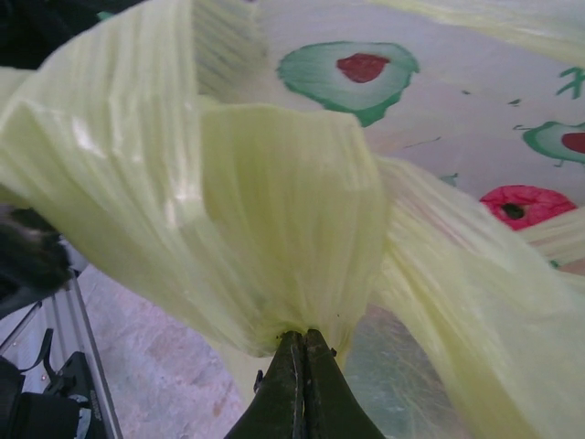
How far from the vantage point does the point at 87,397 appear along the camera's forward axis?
39.2 cm

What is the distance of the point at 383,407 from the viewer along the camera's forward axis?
22.9 centimetres

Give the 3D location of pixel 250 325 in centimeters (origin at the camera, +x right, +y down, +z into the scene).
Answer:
(-1.4, 3.3, 11.2)

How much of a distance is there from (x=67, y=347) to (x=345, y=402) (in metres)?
0.55

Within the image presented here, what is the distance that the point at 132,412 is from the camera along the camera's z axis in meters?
0.35

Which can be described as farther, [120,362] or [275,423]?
[120,362]

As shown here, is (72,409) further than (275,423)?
Yes

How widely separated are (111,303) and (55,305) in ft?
0.54

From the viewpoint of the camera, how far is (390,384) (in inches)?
9.21

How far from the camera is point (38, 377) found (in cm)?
48.2

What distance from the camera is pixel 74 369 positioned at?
43.3 cm

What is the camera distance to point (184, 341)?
14.38 inches

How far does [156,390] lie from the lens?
351 millimetres

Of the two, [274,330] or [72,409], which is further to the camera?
[72,409]

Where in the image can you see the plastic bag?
(274,201)

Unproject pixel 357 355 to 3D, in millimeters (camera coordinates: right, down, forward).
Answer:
(44, 97, 256)

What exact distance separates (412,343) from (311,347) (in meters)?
0.19

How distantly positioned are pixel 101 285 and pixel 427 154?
1.564 ft
